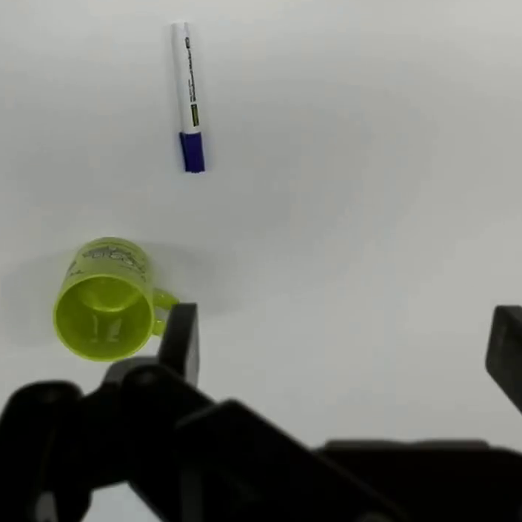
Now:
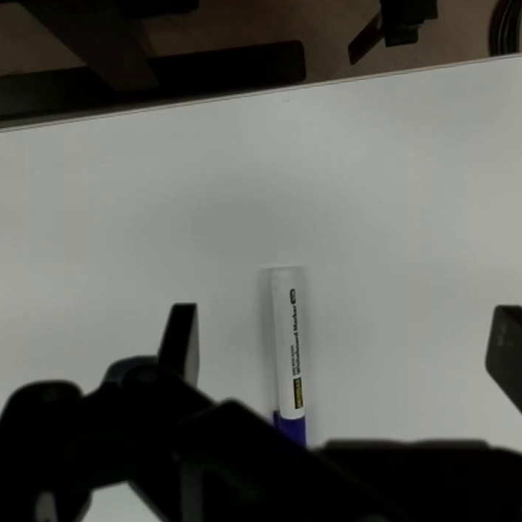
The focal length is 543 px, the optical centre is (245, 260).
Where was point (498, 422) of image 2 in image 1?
[332, 137]
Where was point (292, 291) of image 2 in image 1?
[187, 39]
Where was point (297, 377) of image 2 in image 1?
[193, 103]
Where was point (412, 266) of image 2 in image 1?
[271, 21]
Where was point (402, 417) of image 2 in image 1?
[268, 135]
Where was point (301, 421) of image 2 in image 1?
[198, 135]
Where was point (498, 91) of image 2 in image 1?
out of view
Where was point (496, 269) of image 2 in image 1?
[329, 24]
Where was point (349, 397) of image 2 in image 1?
[231, 121]
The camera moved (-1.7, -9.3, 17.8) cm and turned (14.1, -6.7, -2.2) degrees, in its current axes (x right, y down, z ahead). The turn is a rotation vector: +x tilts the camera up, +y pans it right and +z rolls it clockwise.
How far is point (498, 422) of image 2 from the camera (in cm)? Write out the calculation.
Same point in image 1: (332, 137)
Lens distortion: small
Without the rotation = (332, 137) rotated by (-14.1, 6.7, 2.2) degrees = (398, 276)
Shift in y = 276 - 422 = -146 px
Pixels from centre = 276 - 260 = 16 px
Depth = (focal length · move down - pixels from centre · move ahead) / shift = (543 · (-9.3) - 16 · 17.8) / (-146) = (-5049.9 - 284.8) / (-146) = -5334.7 / (-146) = 36.5 cm
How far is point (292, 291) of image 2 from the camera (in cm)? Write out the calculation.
Same point in image 1: (187, 39)
Lens distortion: small
Without the rotation = (187, 39) rotated by (-14.1, 6.7, 2.2) degrees = (258, 183)
Shift in y = 183 - 291 = -108 px
Pixels from centre = 183 - 260 = -77 px
Depth = (focal length · move down - pixels from centre · move ahead) / shift = (543 · (-9.3) - (-77) · 17.8) / (-108) = (-5049.9 - (-1370.6)) / (-108) = -3679.3 / (-108) = 34.1 cm
